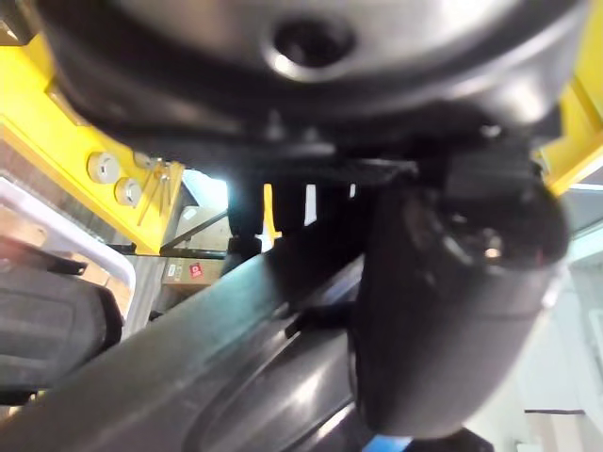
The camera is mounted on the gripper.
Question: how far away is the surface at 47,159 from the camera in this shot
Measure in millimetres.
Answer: 658mm

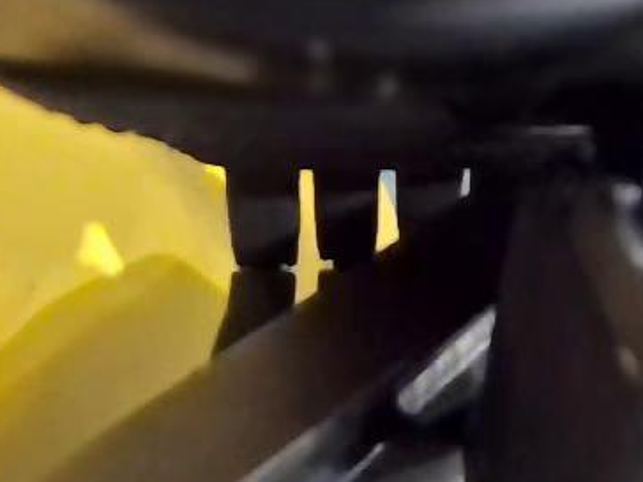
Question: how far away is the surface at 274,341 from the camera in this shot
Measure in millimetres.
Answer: 80mm

